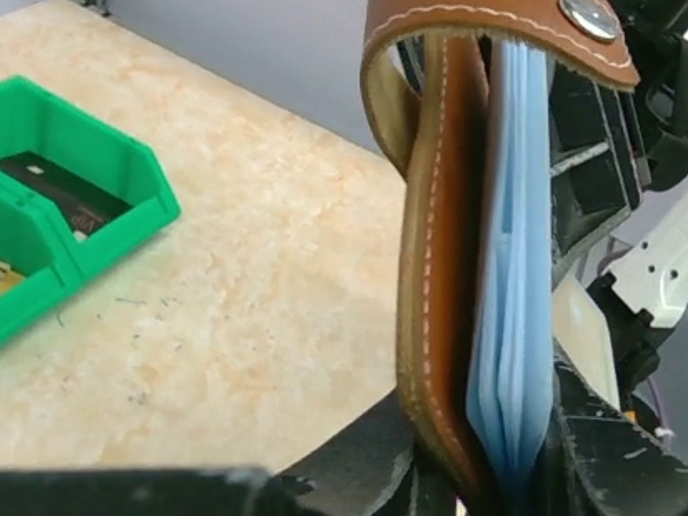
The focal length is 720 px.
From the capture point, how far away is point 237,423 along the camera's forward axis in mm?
592

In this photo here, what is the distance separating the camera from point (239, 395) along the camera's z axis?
61.1cm

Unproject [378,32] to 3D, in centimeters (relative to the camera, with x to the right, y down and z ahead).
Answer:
(0.5, -3.0, 9.8)

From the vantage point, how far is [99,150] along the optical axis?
0.705 m

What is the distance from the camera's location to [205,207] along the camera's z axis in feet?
2.513

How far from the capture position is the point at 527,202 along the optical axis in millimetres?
98

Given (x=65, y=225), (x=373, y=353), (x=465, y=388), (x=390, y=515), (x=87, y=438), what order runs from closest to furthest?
(x=390, y=515) < (x=465, y=388) < (x=87, y=438) < (x=65, y=225) < (x=373, y=353)

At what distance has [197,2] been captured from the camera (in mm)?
997

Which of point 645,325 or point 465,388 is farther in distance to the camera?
point 645,325

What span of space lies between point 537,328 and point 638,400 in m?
0.690

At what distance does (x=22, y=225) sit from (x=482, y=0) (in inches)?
22.49

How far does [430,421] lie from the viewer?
9.0 centimetres

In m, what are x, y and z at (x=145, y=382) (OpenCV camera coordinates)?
(-0.149, 0.096, 0.602)

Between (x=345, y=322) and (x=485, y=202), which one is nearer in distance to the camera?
(x=485, y=202)

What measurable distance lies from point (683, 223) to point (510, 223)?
0.512 meters

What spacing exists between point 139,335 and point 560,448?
0.578m

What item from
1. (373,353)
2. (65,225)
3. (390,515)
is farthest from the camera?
(373,353)

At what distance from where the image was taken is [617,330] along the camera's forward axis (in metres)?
0.571

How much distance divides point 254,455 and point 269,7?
1.981 ft

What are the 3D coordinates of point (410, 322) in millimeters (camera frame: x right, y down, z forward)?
(9, 8, 92)

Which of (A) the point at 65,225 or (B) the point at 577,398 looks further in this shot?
(A) the point at 65,225

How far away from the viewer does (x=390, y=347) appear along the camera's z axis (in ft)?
2.259
